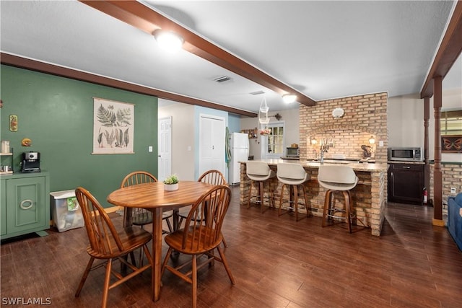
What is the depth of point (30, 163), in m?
3.090
